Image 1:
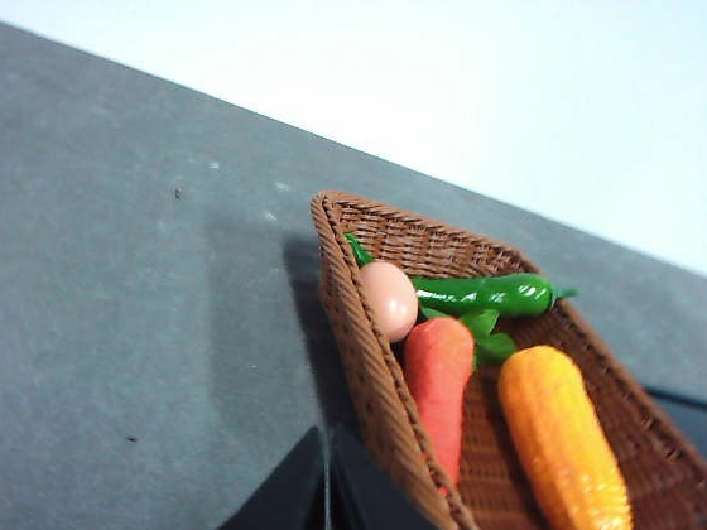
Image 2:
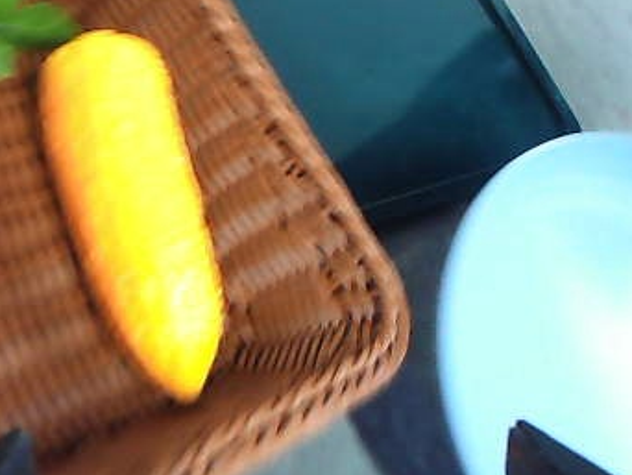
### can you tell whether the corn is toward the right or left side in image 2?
left

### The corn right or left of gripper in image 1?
right

